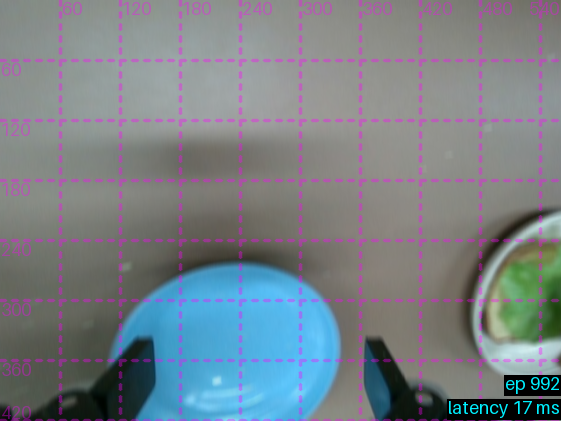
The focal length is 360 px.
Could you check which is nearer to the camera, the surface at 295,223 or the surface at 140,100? The surface at 140,100 sits closer.
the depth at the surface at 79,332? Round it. I'd say 31 cm.
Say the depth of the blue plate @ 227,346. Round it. It's 33 cm away.
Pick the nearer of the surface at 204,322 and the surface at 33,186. The closer one is the surface at 33,186.
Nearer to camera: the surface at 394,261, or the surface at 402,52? The surface at 402,52 is in front.
